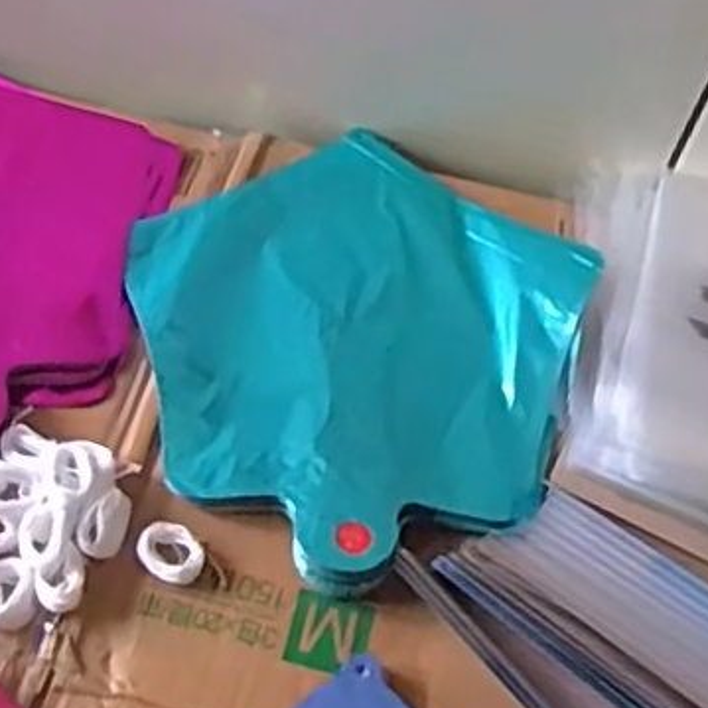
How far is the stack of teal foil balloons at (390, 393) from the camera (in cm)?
54.0
